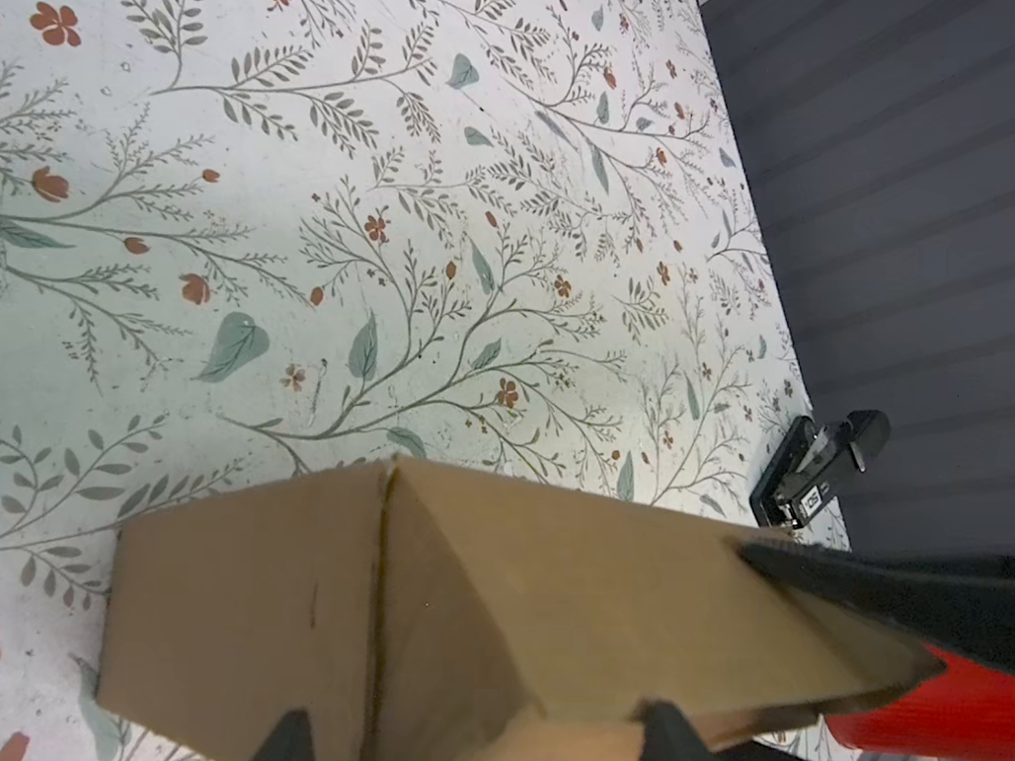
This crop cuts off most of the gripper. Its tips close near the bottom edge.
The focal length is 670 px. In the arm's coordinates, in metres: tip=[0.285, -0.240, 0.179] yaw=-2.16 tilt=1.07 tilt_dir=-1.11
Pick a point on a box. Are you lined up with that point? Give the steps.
Box: pixel (500, 595)
Spot straight below the gripper: (473, 740)
Error right in the image ~ -0.003 m
Error up in the image ~ 0.019 m
Image right, in the arm's axes = (cos(yaw), sin(yaw)) = (cos(-2.16), sin(-2.16)) = (-0.556, -0.831)
Image up, in the arm's axes = (-sin(yaw), cos(yaw)) = (0.831, -0.556)
Move = error right * image right + error up * image up = -0.003 * (-0.556, -0.831) + 0.019 * (0.831, -0.556) = (0.017, -0.008) m
New position = tip + move = (0.285, -0.240) + (0.017, -0.008) = (0.302, -0.248) m
Distance to move = sqrt(0.017**2 + (-0.008)**2) = 0.019 m
Lined up (within 0.02 m)? 0.019 < 0.02, so yes
